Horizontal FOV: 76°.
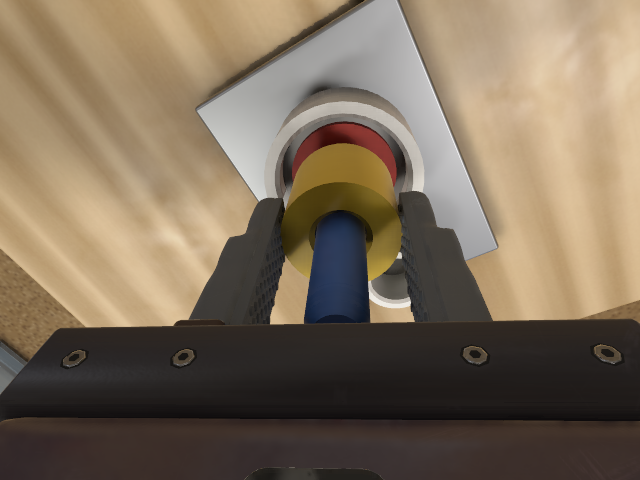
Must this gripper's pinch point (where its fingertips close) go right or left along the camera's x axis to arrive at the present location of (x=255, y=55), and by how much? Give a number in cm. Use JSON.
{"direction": "left", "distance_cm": 4.1}

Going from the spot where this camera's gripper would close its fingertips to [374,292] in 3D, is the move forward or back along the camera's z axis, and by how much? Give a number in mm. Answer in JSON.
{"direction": "forward", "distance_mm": 55}

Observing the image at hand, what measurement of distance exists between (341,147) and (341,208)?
0.036 meters

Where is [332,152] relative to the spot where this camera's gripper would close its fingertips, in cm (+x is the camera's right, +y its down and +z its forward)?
(-0.4, -2.6, 0.0)

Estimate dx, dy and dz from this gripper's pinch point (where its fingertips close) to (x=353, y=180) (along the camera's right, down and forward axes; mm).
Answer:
(3, -11, -24)

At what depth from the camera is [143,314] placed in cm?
30.0

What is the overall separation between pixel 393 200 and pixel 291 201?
0.120 ft

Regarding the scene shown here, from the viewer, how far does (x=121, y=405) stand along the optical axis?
6.6cm

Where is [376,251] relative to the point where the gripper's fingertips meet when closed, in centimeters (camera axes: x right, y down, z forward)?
(1.2, 1.3, -1.3)

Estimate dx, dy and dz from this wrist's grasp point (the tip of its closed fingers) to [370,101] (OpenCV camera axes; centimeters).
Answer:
(1.3, -5.1, 1.5)

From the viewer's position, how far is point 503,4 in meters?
0.186

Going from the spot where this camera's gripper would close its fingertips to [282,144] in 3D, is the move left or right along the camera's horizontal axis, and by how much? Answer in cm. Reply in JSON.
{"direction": "left", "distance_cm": 2.5}

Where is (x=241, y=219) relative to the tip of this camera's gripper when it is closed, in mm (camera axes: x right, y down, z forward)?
(-57, -3, 90)

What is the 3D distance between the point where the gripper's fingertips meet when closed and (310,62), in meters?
0.081

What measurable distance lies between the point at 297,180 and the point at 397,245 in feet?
0.151

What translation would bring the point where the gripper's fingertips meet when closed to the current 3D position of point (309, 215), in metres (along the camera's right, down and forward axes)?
(-0.012, 0.001, -0.019)

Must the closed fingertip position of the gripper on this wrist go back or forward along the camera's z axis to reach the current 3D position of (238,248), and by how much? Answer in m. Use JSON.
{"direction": "back", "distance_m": 0.035}

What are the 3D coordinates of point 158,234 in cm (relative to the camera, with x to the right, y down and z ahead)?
(-10.3, -0.4, 26.3)

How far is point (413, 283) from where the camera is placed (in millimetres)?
120

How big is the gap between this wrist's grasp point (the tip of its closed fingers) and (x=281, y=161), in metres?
0.046
